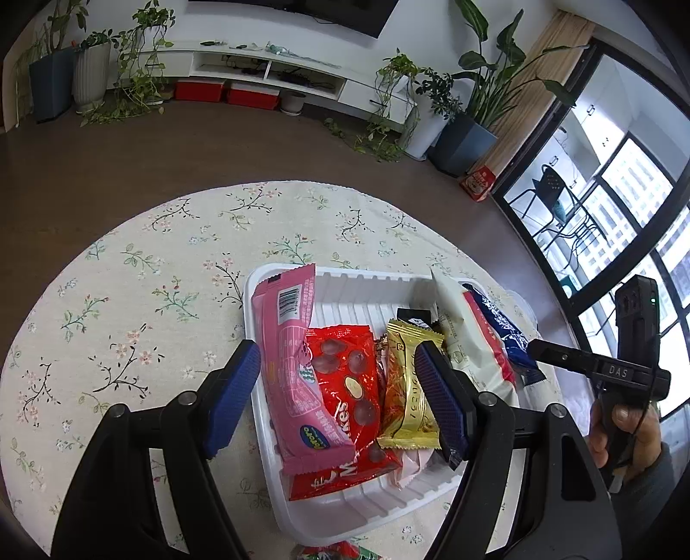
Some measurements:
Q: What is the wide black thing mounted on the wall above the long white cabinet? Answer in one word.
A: Television
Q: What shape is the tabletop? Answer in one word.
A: Round
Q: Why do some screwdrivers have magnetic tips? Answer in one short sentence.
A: A magnetic tip holds steel screws in place so they don't fall off.
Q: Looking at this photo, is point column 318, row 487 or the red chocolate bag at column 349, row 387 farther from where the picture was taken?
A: The red chocolate bag at column 349, row 387.
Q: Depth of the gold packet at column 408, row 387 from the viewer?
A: ~16.2 cm.
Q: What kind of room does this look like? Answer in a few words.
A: A home living room
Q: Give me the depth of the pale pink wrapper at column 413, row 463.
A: ~15.1 cm.
